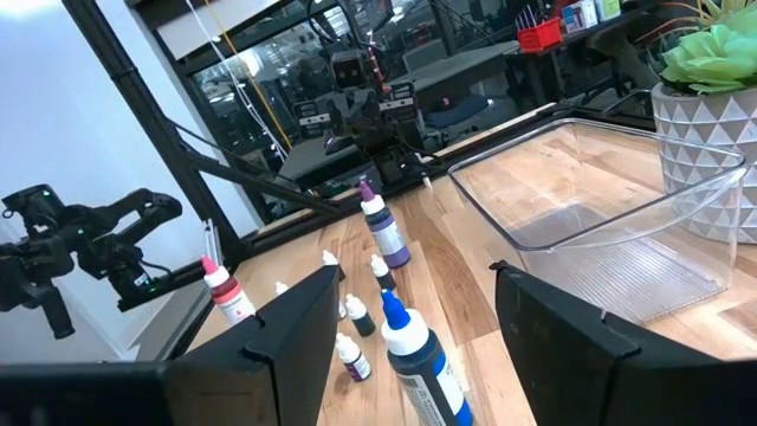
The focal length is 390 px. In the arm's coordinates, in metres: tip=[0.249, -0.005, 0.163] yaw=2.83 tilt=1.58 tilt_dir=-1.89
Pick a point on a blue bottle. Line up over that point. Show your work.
Blue bottle: at (419, 361)
Where the gripper would land: below the image
Error right in the image ≈ -0.035 m
Error up in the image ≈ 0.094 m
Image right, in the arm's axes = (cos(yaw), sin(yaw)) = (cos(2.83), sin(2.83)) = (-0.952, 0.307)
Image up, in the arm's axes = (-sin(yaw), cos(yaw)) = (-0.307, -0.952)
Move = error right · image right + error up · image up = -0.035 · (-0.952, 0.307) + 0.094 · (-0.307, -0.952) = (0.004, -0.100) m
Goal = tip + move = (0.249, -0.005) + (0.004, -0.100) = (0.253, -0.105) m
Distance to move = √(0.004² + (-0.100)²) = 0.100 m
Already lined up (within 0.02 m)? 0.100 ≥ 0.02, so no
